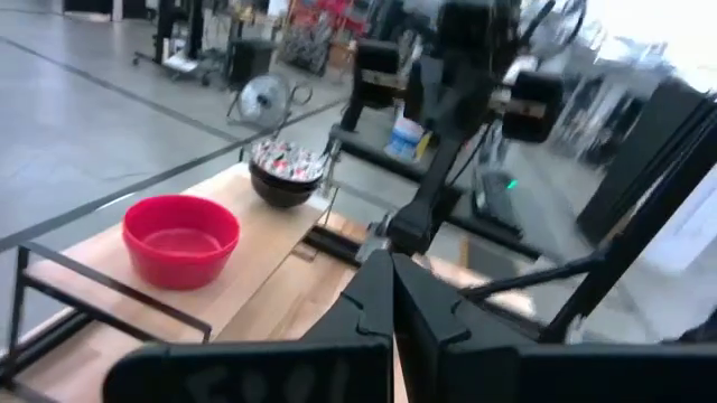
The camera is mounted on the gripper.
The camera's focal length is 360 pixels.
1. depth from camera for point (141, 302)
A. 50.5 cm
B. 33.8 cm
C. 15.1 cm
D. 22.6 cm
B. 33.8 cm
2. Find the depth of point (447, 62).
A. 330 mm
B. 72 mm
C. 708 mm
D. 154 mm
A. 330 mm
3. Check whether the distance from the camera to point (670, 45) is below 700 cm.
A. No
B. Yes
B. Yes
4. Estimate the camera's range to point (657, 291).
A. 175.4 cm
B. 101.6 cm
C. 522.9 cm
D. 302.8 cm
D. 302.8 cm
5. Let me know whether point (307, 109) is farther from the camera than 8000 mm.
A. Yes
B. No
B. No
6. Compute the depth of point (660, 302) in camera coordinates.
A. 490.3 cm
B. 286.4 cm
B. 286.4 cm
